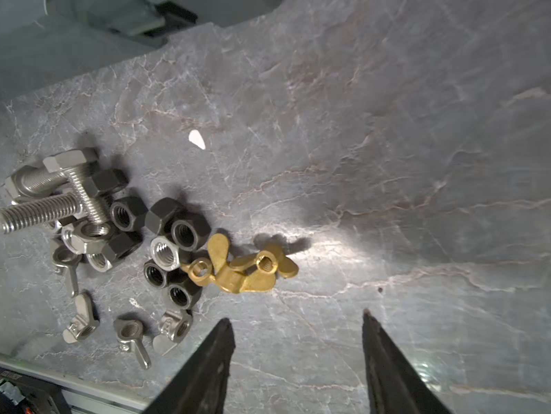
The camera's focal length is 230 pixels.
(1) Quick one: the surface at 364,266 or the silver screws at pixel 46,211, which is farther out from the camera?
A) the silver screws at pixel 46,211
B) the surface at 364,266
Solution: A
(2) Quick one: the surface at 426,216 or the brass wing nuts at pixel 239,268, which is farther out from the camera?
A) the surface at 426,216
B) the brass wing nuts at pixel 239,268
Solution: B
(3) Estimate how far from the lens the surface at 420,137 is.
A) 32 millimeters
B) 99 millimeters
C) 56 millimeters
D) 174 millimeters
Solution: B
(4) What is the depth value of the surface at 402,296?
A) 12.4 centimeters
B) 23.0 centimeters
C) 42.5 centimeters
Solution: A
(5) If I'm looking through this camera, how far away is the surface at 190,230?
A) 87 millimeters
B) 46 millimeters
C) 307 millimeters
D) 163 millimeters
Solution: D
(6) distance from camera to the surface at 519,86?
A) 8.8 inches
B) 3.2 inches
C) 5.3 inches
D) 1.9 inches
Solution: B
